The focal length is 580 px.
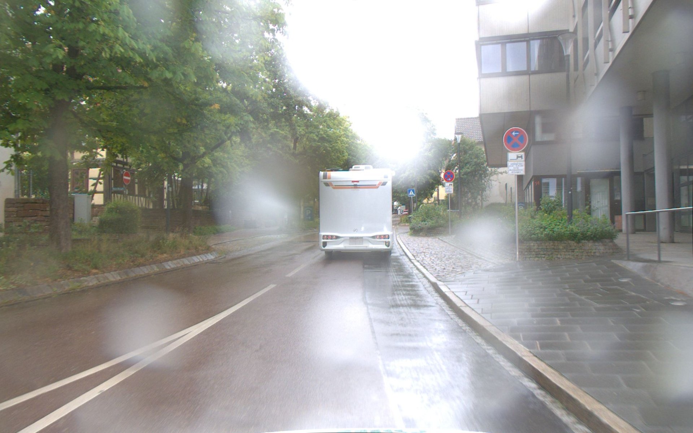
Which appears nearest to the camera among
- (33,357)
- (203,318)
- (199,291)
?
(33,357)

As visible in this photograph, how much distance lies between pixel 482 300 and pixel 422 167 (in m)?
51.5

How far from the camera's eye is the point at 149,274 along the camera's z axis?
14088mm

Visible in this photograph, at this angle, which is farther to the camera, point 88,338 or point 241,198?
point 241,198

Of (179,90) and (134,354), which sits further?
(179,90)

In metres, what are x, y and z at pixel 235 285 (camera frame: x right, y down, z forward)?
(-2.29, 1.35, 11.41)

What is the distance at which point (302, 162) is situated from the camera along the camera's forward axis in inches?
1759

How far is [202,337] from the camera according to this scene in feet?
22.6

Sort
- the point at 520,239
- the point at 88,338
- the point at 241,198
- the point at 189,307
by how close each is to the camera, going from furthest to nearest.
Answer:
the point at 241,198 > the point at 520,239 > the point at 189,307 > the point at 88,338

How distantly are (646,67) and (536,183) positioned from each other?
11.5 meters

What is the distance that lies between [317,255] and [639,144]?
17.6 meters

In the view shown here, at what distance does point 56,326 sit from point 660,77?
665 inches

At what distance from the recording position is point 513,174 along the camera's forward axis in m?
59.2

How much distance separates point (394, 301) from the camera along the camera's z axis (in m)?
17.1

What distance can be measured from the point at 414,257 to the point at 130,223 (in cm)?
1516

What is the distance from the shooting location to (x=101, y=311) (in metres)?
8.69

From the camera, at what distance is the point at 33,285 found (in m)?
10.7

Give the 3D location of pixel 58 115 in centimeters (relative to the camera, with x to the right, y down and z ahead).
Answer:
(-716, -226, 1420)

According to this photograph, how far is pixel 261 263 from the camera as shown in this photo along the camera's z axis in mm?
16256

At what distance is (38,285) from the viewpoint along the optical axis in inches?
422

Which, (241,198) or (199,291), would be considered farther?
(241,198)

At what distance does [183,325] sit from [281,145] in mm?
31548

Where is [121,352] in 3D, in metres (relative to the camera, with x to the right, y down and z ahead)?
(-2.39, 1.37, 6.03)
